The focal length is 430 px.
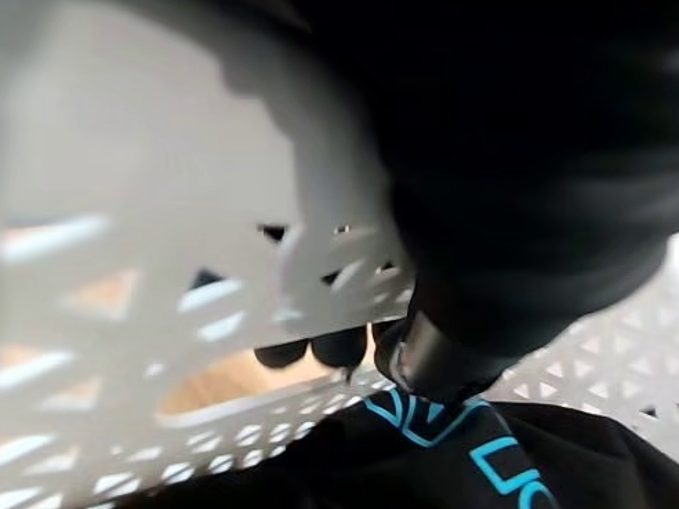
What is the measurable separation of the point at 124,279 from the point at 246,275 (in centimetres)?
2.0

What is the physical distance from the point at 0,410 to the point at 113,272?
2.9cm

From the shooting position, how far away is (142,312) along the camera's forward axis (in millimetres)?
67

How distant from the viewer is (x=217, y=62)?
0.049 metres

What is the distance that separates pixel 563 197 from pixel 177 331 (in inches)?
2.48

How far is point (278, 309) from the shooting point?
8.7 centimetres

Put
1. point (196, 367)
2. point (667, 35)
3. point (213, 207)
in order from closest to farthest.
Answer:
point (667, 35)
point (213, 207)
point (196, 367)

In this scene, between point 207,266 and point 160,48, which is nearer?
point 160,48

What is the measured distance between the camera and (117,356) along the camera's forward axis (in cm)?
7.1

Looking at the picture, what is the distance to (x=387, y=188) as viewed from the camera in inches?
3.08

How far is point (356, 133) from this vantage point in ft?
0.219

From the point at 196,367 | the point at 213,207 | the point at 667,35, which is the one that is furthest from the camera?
the point at 196,367

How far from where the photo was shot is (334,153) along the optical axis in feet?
0.218

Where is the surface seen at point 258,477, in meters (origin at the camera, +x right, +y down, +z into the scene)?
(-0.026, 0.072, 0.134)

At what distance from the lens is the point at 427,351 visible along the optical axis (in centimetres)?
9.1

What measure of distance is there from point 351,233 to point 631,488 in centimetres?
13.8

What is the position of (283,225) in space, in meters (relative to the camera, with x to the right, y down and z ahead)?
(-0.009, -0.005, 0.071)

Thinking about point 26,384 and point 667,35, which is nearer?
point 667,35

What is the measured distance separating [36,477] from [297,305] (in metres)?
0.060

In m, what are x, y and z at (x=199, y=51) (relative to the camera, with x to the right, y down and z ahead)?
(-0.015, -0.022, 0.047)

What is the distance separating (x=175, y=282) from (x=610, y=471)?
157mm

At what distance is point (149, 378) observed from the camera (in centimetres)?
8.0

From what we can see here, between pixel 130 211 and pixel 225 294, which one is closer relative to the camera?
pixel 130 211
